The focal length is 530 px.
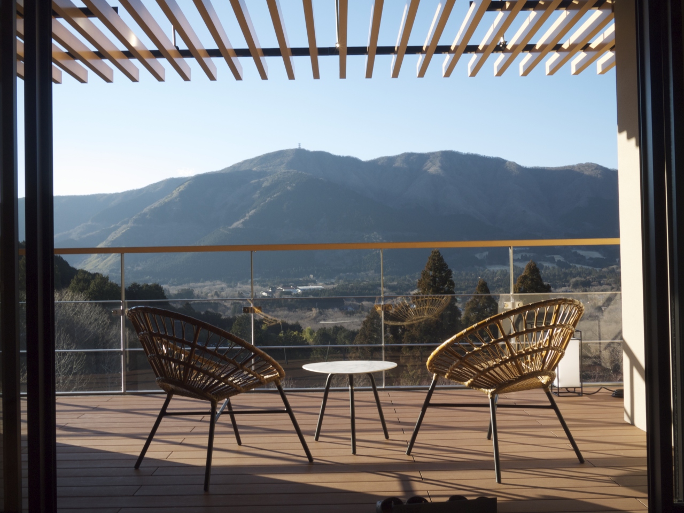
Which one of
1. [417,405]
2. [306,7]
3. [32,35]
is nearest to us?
[32,35]

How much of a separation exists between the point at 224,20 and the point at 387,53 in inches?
276

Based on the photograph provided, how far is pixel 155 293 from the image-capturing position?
154 inches

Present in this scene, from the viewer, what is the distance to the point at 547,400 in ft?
10.8

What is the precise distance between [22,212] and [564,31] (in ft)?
9.64

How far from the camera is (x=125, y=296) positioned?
387 centimetres

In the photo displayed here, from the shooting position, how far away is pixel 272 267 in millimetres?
12055

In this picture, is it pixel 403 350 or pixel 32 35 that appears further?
pixel 403 350

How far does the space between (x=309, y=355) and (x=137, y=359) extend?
48.1 inches

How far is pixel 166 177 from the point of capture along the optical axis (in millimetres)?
27703

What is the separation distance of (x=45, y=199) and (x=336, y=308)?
2521mm

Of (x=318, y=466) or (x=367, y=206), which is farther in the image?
(x=367, y=206)

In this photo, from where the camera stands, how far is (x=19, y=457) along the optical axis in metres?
1.43

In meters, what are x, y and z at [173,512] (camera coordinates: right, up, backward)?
(-0.57, -0.87, -1.83)

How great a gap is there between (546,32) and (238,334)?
9.21ft

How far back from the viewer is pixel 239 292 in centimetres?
1886

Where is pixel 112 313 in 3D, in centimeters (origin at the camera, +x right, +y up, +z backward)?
(-164, -41, -382)

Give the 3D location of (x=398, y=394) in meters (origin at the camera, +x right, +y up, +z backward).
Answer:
(0.38, -0.93, -3.62)

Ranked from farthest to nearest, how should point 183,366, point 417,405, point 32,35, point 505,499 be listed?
point 417,405 → point 183,366 → point 505,499 → point 32,35

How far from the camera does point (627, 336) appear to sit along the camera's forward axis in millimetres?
2961

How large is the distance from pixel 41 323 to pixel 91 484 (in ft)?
3.08

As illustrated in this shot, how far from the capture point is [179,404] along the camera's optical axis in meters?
3.35

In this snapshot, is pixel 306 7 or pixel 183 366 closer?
pixel 183 366
